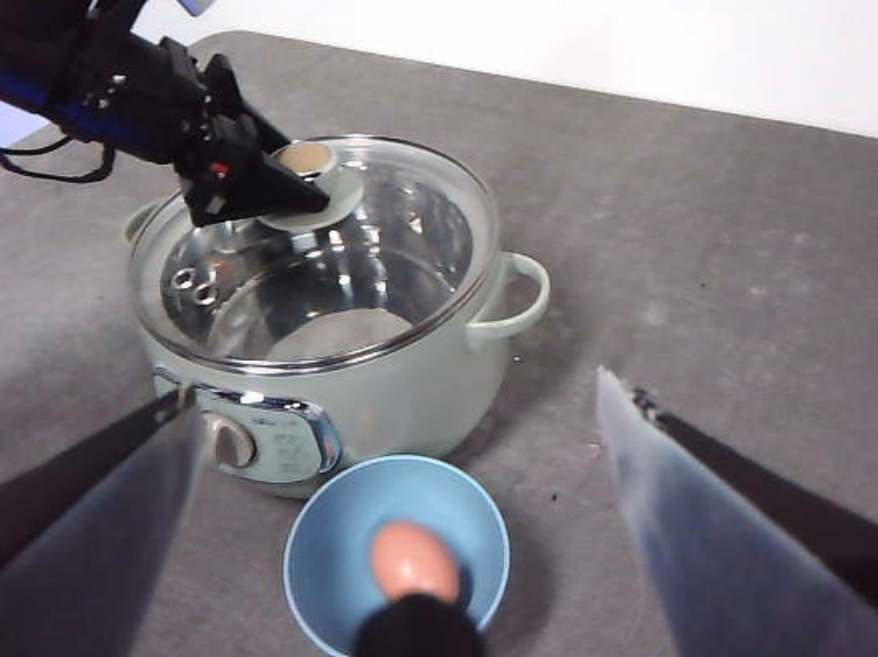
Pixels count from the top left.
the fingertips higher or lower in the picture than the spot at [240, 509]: Higher.
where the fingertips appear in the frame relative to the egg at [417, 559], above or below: Above.
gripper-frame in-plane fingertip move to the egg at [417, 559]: 0.6 cm right, then 22.7 cm down.
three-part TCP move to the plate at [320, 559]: 4.8 cm left, then 23.6 cm down, then 21.4 cm forward.
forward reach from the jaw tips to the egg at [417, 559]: 20.4 cm.
